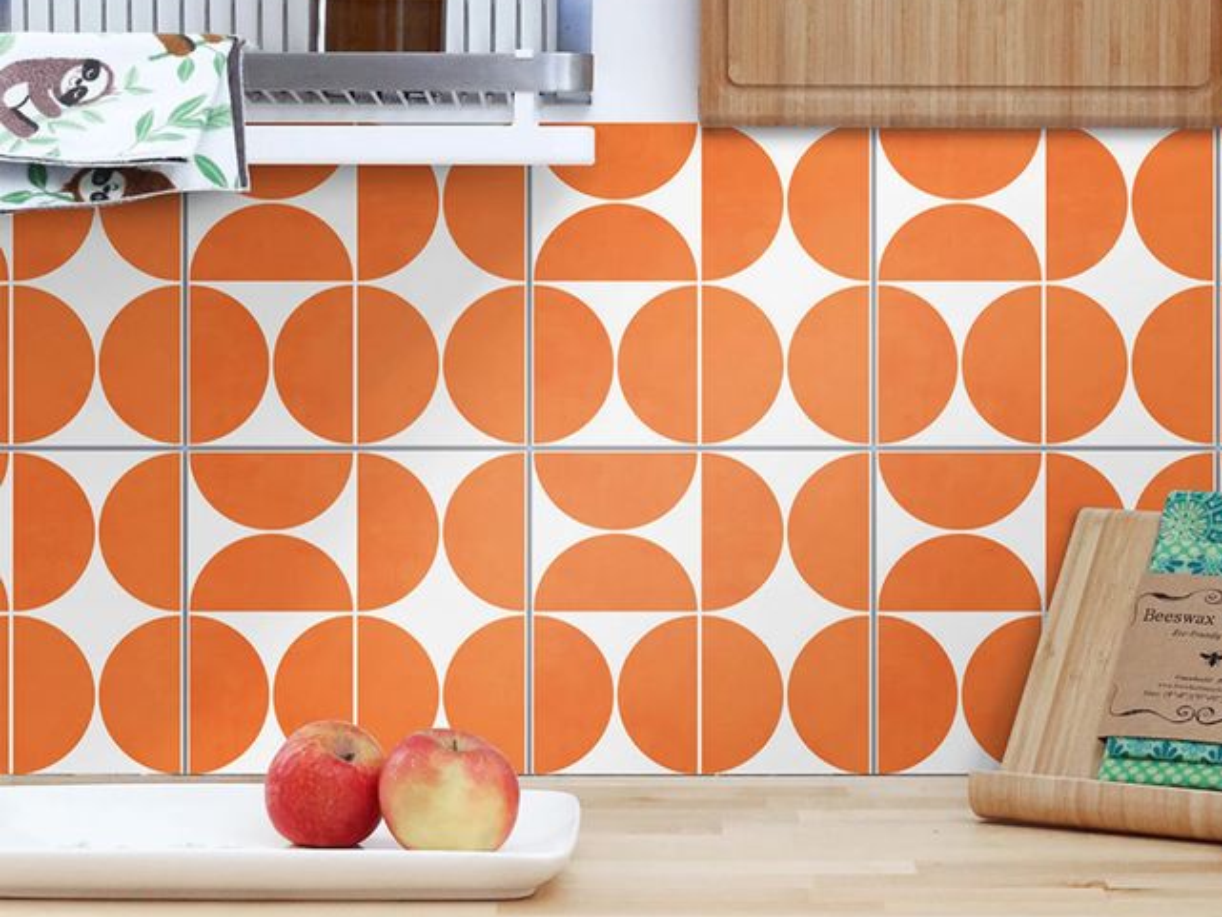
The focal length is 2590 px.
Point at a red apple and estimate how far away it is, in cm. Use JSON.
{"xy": [448, 792], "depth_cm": 139.6}
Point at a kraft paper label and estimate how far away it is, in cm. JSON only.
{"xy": [1213, 660], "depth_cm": 151.0}
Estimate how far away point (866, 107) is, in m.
1.59
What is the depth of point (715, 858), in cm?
143.9
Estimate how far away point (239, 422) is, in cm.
161.0
